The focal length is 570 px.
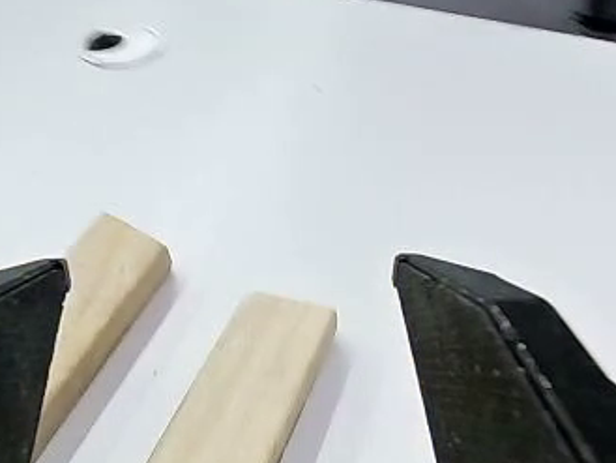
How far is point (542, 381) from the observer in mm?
64

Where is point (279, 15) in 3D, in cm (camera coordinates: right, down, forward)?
(-2.1, -15.6, 41.7)

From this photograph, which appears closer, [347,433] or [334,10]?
[347,433]

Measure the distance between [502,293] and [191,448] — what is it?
0.131m

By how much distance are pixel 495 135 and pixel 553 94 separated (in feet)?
0.192

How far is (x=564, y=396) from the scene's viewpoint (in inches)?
2.48

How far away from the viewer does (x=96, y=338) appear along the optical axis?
197 mm

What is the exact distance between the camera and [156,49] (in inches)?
14.91

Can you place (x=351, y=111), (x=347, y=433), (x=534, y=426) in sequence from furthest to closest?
(x=351, y=111) → (x=347, y=433) → (x=534, y=426)

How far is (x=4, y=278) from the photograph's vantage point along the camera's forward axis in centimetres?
8.1

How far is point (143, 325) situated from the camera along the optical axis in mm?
225

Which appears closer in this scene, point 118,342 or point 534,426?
point 534,426

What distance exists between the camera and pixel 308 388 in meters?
0.197

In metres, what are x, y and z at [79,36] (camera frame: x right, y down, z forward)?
(-0.161, -0.139, 0.386)

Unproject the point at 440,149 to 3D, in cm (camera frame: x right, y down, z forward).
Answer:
(7.0, -4.4, 32.4)

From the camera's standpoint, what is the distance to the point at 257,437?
0.179 meters

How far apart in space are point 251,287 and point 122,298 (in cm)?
6.0

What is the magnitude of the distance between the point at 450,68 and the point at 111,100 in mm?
213

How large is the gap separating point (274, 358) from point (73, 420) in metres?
0.077

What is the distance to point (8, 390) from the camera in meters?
0.072

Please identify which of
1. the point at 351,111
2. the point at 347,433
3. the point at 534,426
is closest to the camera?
the point at 534,426
